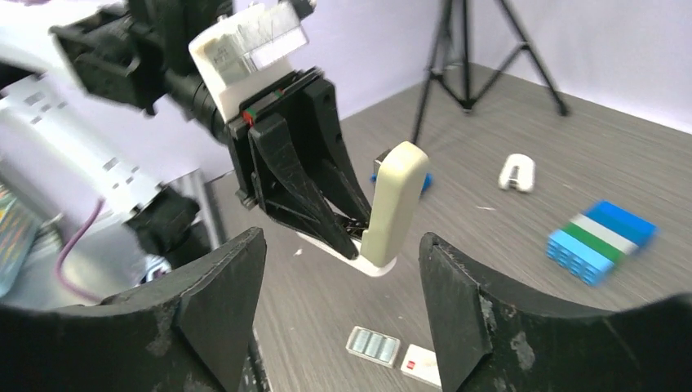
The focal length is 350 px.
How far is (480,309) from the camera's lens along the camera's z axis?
0.080 m

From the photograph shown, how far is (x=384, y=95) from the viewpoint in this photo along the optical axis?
931mm

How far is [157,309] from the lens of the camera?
0.066 meters

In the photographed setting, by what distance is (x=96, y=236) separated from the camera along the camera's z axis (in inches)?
29.14

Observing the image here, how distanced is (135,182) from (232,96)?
0.339 metres

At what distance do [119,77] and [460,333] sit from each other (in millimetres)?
296

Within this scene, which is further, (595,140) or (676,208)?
(595,140)

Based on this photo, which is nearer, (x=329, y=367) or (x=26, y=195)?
(x=329, y=367)

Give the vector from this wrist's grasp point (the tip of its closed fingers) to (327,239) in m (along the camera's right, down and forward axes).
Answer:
(-0.012, 0.015, 0.117)

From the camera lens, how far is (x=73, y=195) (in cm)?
75.7

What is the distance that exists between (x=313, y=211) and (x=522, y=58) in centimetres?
72.4

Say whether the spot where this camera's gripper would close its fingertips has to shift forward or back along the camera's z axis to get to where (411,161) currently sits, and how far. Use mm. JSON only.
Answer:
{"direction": "forward", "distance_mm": 33}

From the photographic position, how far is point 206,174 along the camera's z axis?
2.764ft

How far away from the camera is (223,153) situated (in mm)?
839

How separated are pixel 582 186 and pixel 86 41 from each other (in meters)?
0.599

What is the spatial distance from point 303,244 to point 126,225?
0.815 feet

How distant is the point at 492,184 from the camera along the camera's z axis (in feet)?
1.830

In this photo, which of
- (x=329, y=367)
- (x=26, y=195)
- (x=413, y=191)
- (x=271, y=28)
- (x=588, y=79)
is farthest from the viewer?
(x=26, y=195)

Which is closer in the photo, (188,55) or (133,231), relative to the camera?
(188,55)

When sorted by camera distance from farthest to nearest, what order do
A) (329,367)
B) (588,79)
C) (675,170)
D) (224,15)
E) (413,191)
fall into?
(588,79), (675,170), (329,367), (224,15), (413,191)

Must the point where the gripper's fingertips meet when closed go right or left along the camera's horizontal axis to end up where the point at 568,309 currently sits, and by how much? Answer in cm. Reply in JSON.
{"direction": "right", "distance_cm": 4.4}

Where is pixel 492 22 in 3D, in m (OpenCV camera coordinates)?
(0.337, -0.408, 0.817)

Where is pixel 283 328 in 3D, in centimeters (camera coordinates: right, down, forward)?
(-8.5, 17.2, 46.2)

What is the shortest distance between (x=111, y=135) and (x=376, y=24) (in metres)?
0.628

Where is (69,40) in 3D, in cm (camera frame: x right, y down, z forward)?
(-21.6, -12.2, 27.1)

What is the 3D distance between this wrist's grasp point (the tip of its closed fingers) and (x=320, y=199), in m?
0.099

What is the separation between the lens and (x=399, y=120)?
0.773m
